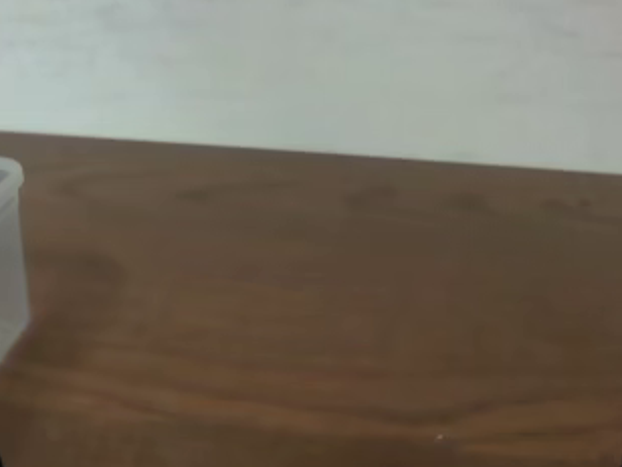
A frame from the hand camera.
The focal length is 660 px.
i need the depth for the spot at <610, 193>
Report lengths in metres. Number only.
0.565
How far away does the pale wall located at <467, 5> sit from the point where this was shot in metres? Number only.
0.534
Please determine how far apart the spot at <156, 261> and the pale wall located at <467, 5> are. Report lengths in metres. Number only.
0.322
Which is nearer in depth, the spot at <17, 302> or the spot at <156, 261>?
spot at <17, 302>
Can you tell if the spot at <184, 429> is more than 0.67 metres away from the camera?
No
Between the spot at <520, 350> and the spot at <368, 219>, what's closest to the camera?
spot at <520, 350>
